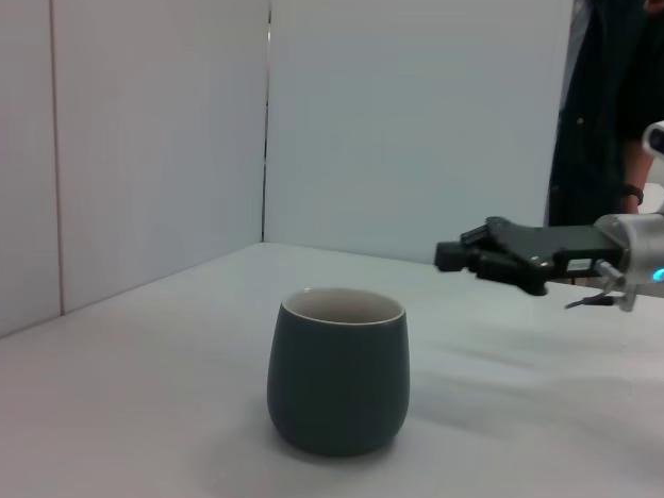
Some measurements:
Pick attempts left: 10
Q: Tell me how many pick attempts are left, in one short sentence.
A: There are 10 pick attempts left.
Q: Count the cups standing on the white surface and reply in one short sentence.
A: There is one cup.
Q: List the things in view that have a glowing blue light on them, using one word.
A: Robot
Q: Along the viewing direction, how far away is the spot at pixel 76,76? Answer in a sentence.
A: The picture puts the spot at pixel 76,76 at a depth of 23.0 inches.
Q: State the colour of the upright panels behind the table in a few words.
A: White or pale grey.
